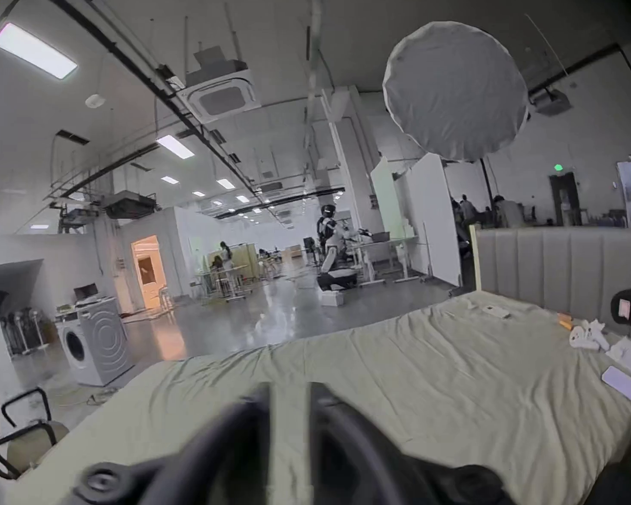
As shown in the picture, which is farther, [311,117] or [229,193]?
[229,193]

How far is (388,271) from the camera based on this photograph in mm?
5156

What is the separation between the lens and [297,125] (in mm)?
7361

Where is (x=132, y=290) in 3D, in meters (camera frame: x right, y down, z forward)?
(-5.646, 1.057, 6.103)

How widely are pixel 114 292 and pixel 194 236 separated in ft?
10.253

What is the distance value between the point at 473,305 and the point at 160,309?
7006 millimetres

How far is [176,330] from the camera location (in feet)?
11.923

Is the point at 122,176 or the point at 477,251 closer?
the point at 477,251

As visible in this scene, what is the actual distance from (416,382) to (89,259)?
8.507m

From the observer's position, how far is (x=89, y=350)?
1506 millimetres

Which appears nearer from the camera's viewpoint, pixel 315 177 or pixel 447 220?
pixel 447 220

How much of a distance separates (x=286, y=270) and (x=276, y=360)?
6.564 m

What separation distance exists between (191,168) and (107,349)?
6.959m

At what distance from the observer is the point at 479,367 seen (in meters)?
0.598

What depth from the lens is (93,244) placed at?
5.433 meters

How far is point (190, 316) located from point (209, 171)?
5.054 meters

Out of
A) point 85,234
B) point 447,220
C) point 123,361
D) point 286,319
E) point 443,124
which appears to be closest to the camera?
point 443,124

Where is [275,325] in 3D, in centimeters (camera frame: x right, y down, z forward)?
(-53.1, 97.1, 311.9)

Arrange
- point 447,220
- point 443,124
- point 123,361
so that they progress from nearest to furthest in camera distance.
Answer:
1. point 443,124
2. point 123,361
3. point 447,220

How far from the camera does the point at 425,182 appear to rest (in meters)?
3.223

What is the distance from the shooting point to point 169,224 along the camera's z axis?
648.6 centimetres

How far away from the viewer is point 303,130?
25.323ft

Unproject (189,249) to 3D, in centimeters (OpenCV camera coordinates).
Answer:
(-382.7, -16.9, 682.1)
